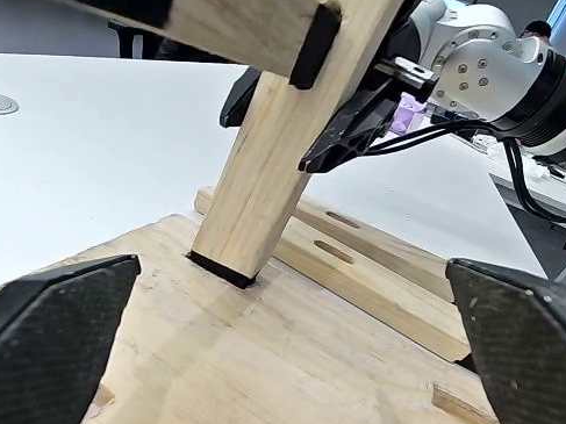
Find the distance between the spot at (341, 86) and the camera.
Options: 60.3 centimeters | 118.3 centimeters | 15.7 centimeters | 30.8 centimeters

15.7 centimeters

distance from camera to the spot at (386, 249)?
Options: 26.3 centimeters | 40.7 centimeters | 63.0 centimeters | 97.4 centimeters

26.3 centimeters

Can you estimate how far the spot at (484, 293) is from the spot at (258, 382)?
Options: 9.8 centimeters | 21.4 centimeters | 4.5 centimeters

9.8 centimeters

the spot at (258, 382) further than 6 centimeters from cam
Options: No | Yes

Yes

